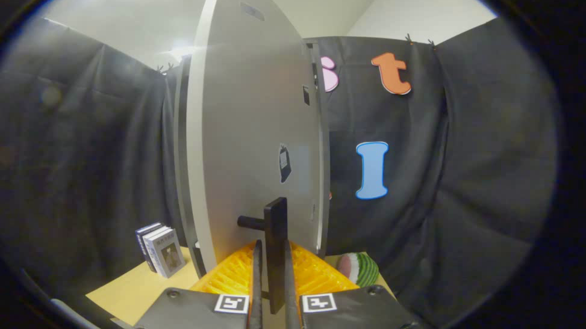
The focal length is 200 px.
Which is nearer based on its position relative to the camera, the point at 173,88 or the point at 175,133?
the point at 175,133

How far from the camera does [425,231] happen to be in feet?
2.952

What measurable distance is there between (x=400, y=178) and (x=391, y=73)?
0.617 meters

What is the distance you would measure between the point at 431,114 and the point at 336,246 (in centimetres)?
95.6

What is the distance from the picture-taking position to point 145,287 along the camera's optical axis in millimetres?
480

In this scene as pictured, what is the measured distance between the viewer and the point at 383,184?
0.925 meters

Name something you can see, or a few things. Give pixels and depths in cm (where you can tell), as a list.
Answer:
- door handle [276,240]
- shoe cabinet door [252,138]
- tan table [137,294]
- watermelon-slice toy [360,269]: 65.8 cm

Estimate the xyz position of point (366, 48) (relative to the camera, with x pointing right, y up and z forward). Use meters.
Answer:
(0.418, 0.717, 0.842)

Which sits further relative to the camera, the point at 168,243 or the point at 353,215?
the point at 353,215

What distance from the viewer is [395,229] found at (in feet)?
3.088

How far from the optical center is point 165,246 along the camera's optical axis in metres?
0.635

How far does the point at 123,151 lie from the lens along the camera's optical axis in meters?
0.742

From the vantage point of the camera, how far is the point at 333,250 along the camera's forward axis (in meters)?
1.022

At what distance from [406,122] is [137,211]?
4.900 feet

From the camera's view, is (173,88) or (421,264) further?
(173,88)

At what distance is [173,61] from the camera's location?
1.139 metres

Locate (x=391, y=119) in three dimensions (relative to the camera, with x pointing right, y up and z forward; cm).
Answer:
(49.0, 24.7, 86.4)

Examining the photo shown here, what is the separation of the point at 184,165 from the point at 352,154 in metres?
0.747
